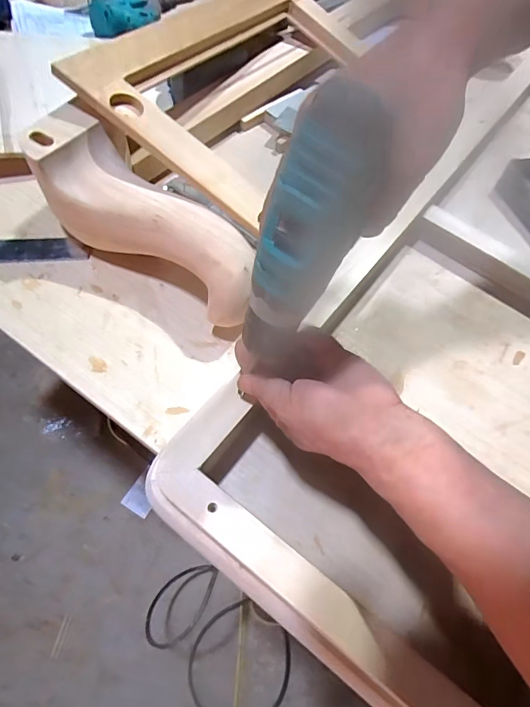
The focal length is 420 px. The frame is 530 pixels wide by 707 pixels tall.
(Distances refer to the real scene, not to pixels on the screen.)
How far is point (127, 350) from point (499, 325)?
0.458 meters

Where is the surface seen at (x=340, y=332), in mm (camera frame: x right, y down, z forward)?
(91, -25, 507)

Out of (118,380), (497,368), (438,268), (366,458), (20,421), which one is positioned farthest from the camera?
(20,421)

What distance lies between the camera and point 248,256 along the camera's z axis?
17.46 inches

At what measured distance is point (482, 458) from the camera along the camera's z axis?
0.447 m

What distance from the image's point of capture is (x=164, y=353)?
18.71 inches

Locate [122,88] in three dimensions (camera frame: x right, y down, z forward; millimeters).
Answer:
(-159, -295, 471)

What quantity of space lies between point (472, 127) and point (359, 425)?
592 mm

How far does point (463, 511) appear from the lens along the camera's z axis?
267 millimetres

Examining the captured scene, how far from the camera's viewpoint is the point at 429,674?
30.0 cm

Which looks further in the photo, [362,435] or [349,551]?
[349,551]

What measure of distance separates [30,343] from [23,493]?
0.925m

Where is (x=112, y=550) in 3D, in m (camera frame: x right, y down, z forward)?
(-0.405, 0.523, 1.122)

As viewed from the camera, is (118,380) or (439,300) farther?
(439,300)

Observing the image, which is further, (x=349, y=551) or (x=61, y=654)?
(x=61, y=654)

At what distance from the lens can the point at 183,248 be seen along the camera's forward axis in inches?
17.71

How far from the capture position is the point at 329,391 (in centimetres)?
32.0

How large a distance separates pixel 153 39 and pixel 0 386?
1206 mm

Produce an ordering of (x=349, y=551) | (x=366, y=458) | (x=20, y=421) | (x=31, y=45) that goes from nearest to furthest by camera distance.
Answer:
(x=366, y=458)
(x=349, y=551)
(x=31, y=45)
(x=20, y=421)

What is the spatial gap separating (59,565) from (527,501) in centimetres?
117.1

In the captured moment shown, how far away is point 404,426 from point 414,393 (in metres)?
0.186

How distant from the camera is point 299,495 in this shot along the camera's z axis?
0.412m

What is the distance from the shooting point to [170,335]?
19.25 inches
